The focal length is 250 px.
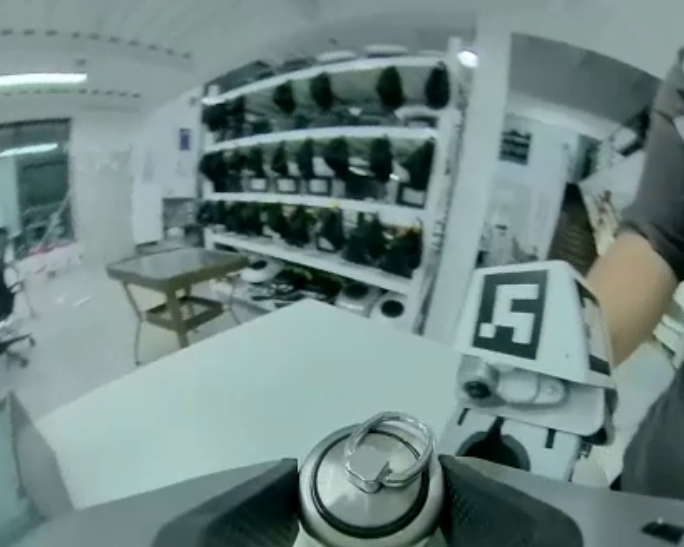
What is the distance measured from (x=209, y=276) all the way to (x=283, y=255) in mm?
733

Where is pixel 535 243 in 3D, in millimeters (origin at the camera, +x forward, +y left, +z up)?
(2866, -2526, 515)

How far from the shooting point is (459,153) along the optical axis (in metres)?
1.625

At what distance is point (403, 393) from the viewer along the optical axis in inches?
12.07

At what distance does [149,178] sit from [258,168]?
3642 mm

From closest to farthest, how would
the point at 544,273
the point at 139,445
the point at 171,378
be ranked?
the point at 544,273, the point at 139,445, the point at 171,378

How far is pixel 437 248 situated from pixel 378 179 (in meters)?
0.688

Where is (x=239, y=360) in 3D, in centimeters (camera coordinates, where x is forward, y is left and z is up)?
(33.8, 14.9, -12.0)

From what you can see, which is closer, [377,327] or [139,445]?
[139,445]

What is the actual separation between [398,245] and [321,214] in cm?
61.9

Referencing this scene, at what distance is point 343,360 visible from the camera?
14.62 inches

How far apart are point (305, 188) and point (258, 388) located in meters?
1.741

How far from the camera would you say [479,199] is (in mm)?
1625

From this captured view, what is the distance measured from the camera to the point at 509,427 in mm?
122

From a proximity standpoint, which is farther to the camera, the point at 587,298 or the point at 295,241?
the point at 295,241

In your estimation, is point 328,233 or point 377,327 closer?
point 377,327

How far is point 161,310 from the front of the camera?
141.8 cm

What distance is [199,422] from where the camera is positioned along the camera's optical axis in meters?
0.220

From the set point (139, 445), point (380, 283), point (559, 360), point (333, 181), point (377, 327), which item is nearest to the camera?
point (559, 360)

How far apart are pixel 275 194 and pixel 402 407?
1855mm

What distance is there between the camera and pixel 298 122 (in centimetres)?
175.9

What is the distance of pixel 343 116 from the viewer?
65.50 inches

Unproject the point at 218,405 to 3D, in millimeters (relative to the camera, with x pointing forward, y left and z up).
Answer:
(248, 145, -143)
